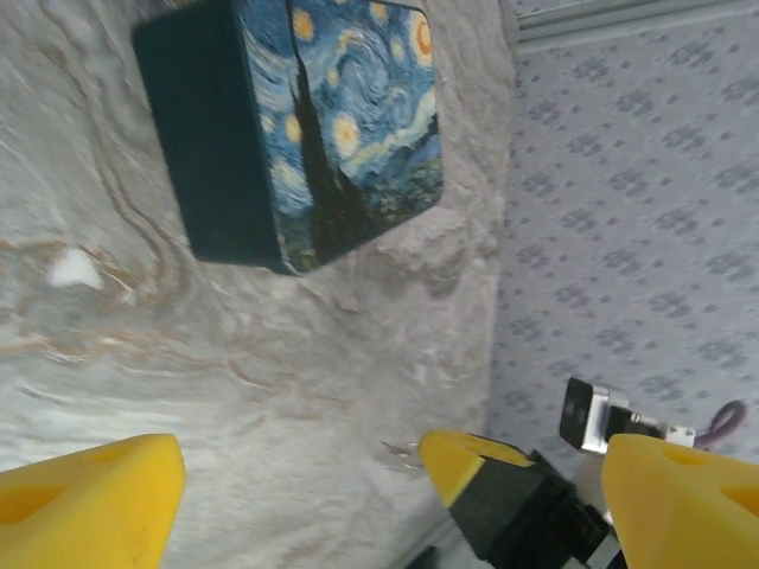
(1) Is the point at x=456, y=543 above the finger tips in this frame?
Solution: no
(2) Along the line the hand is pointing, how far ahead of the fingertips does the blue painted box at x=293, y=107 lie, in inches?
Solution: about 6.1 in
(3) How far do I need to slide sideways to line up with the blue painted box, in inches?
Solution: left 1.8 in
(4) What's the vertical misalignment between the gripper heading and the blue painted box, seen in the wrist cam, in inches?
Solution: up 2.1 in
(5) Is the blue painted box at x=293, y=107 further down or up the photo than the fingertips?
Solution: up
